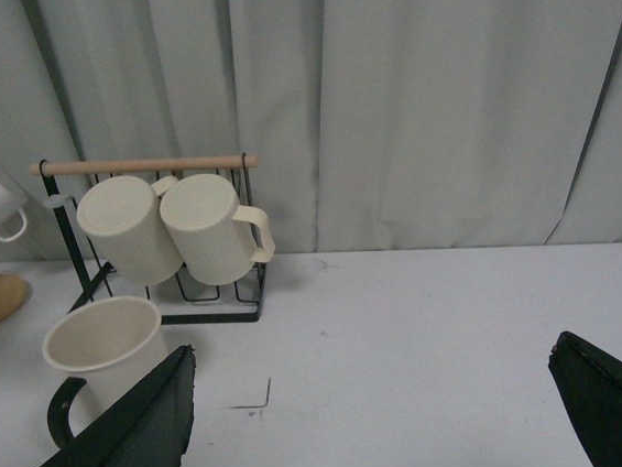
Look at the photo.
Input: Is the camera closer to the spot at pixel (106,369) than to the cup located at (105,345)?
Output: yes
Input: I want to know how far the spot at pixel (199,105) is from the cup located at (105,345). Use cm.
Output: 27.4 centimeters
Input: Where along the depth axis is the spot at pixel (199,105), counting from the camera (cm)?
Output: 49.9 centimeters
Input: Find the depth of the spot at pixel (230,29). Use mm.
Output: 461 millimeters
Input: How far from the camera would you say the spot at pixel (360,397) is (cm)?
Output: 40.9 centimeters
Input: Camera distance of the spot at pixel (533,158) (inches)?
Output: 21.3 inches
